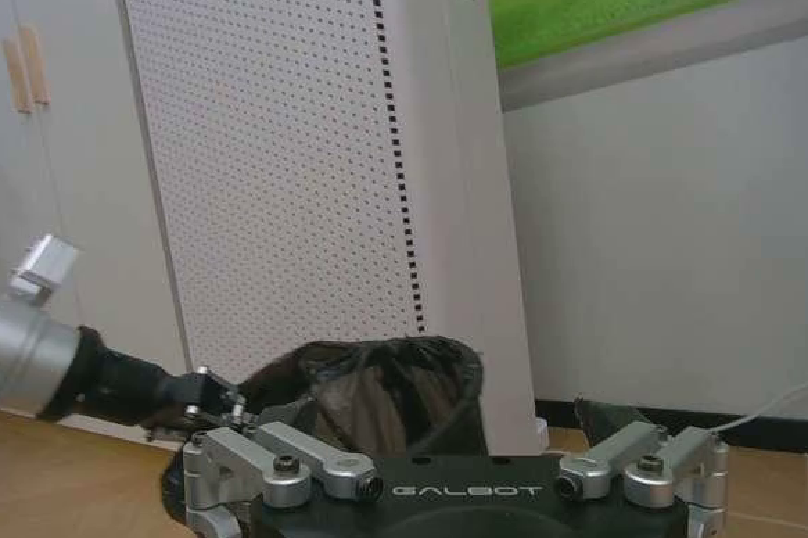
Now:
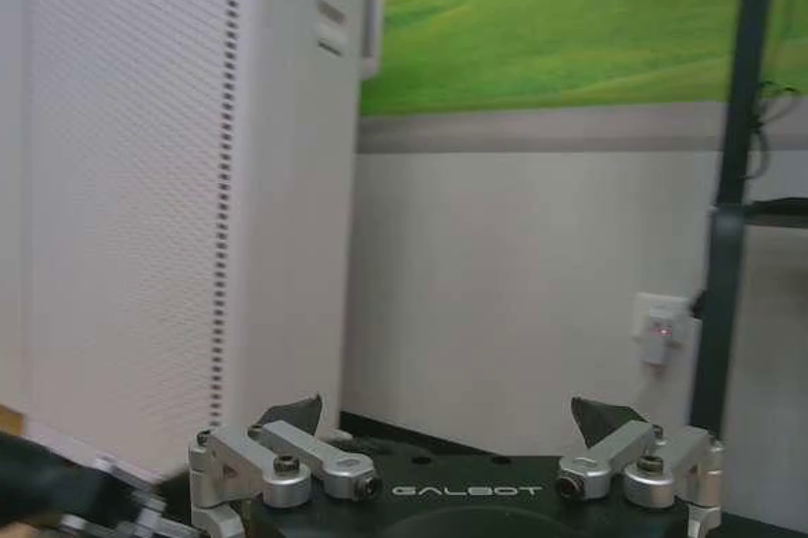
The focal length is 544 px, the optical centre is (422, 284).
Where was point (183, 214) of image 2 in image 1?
[356, 206]
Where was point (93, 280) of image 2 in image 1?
[259, 304]
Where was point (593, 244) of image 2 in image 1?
[795, 150]
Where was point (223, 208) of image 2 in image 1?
[404, 188]
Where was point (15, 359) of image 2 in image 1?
hidden
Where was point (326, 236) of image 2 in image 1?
[495, 204]
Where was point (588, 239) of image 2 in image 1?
[786, 146]
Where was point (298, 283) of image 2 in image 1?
[483, 260]
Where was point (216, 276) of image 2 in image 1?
[410, 267]
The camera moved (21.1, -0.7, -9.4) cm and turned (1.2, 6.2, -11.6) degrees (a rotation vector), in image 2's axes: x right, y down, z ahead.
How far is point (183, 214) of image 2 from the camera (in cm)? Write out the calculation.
In image 1: (356, 206)
Lens distortion: small
Corrected for the turn = (356, 206) rotated by (-1.2, -6.2, 11.6) degrees = (312, 198)
Disparity in x = 312 − 183 = 129 px
Pixels from centre = 312 − 422 = -110 px
Depth = (focal length × move right − pixels from centre × move ahead) ÷ disparity = (544 × 21.1 − (-110) × (-9.4)) ÷ 129 = (11478.4 − 1034) ÷ 129 = 10444.4 ÷ 129 = 81.0 cm
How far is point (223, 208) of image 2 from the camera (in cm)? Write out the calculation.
In image 1: (404, 188)
Lens distortion: small
Corrected for the turn = (404, 188) rotated by (-1.2, -6.2, 11.6) degrees = (364, 191)
Disparity in x = 364 − 223 = 141 px
Pixels from centre = 364 − 422 = -58 px
Depth = (focal length × move right − pixels from centre × move ahead) ÷ disparity = (544 × 21.1 − (-58) × (-9.4)) ÷ 141 = (11478.4 − 545.2) ÷ 141 = 10933.2 ÷ 141 = 77.5 cm
